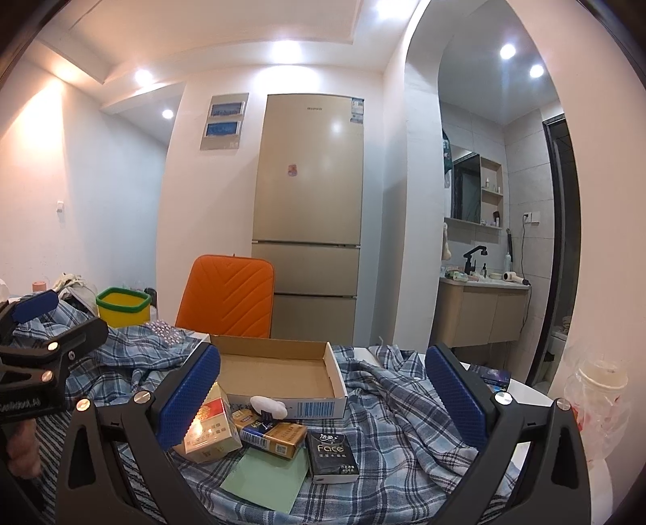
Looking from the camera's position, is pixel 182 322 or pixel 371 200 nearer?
pixel 182 322

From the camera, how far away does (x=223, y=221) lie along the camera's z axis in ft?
5.332

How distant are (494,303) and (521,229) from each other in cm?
81.6

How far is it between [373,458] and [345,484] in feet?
0.162

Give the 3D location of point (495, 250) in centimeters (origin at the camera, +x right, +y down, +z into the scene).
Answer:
(145.8, -18.5, 171.9)

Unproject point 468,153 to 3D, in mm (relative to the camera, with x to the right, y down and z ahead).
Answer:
(1169, -956, 1570)

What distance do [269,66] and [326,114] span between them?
1065 millimetres

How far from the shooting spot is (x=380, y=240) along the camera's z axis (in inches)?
67.06

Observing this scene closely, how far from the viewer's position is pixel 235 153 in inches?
61.69

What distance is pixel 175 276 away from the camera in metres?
1.654

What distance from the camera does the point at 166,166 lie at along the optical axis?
5.064ft

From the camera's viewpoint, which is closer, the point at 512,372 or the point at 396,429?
the point at 396,429

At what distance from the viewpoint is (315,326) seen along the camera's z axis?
1204 millimetres

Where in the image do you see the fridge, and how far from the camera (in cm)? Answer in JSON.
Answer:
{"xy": [309, 170], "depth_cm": 112.0}

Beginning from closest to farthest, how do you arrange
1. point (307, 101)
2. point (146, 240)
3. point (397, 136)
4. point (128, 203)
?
point (307, 101), point (397, 136), point (128, 203), point (146, 240)

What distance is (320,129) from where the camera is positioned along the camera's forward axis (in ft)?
3.601

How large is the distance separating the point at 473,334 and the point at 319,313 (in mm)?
1004

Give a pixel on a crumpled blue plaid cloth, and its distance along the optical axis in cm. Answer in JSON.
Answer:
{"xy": [388, 404], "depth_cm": 33.0}

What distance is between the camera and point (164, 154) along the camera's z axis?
2.812 meters
